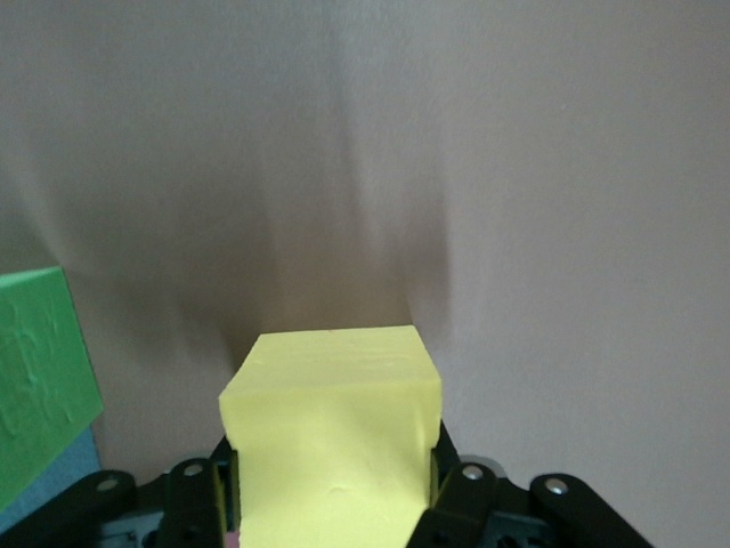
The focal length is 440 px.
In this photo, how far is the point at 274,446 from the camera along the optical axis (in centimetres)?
12.8

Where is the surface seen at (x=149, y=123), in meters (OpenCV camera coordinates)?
(-0.077, -0.054, 0.154)

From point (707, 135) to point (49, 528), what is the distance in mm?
238

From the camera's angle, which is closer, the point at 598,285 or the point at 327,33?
the point at 327,33

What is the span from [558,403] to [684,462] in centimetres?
7.2

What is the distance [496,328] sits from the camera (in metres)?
0.180

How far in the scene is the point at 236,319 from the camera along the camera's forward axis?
0.171 meters

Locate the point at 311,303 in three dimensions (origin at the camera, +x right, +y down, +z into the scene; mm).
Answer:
(-22, 9, 172)

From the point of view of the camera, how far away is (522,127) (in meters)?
0.164

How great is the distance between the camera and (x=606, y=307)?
0.597 ft

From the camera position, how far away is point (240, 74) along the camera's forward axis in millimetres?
153

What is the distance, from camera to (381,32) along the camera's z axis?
0.154 meters

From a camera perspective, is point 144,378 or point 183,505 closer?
point 183,505

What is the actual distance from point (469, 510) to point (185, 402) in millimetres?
126

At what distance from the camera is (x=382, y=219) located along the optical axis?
0.167 metres

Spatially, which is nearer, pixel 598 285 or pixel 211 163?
pixel 211 163

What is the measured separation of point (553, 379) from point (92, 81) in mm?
209

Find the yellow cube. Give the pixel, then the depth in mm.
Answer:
[331, 441], 129 mm
